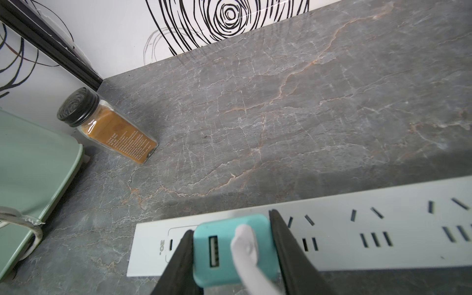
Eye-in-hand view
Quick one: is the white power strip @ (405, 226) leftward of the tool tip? No.
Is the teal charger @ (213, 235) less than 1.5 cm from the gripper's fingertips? No.
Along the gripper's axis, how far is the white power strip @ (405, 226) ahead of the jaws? 0.4 in along the approach axis.
